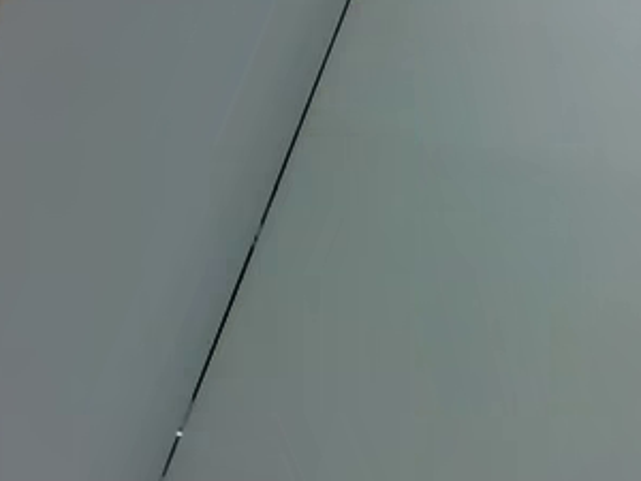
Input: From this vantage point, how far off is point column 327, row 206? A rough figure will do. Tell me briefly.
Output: The range from the camera to point column 327, row 206 is 100 cm.
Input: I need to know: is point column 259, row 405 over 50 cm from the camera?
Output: yep
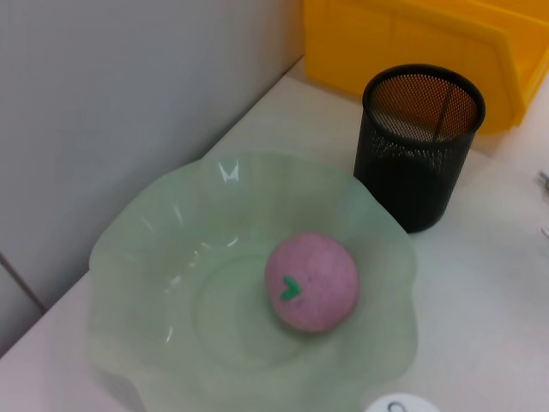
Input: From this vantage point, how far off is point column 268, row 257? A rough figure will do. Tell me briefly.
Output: The range from the camera to point column 268, row 257 is 38 cm.
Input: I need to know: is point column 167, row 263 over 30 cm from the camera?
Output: yep
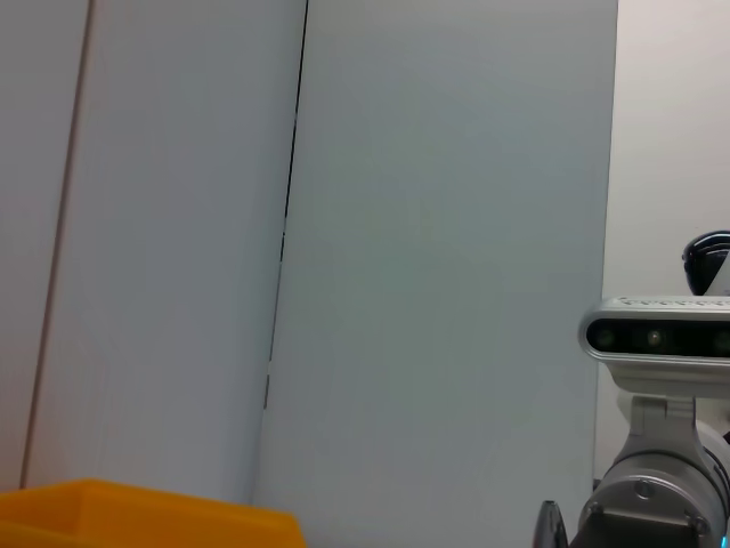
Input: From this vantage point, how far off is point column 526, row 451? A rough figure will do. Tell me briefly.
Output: The range from the camera to point column 526, row 451 is 78 cm.
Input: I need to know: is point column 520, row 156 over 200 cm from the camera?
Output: nope
